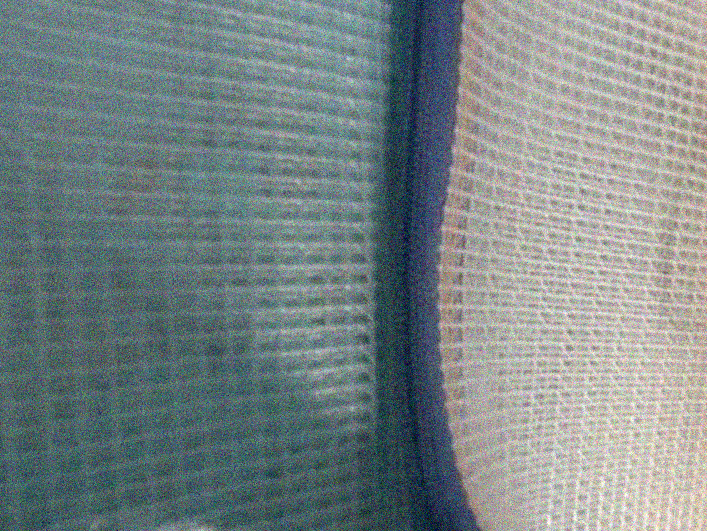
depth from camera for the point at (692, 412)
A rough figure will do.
13cm
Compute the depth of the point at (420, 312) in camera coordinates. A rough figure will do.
10cm
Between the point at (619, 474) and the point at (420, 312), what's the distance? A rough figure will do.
6cm
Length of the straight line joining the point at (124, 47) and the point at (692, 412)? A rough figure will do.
12cm
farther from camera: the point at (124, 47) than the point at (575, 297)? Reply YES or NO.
NO
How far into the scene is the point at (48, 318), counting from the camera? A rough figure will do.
8cm
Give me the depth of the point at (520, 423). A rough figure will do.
11cm
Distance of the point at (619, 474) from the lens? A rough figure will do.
12cm
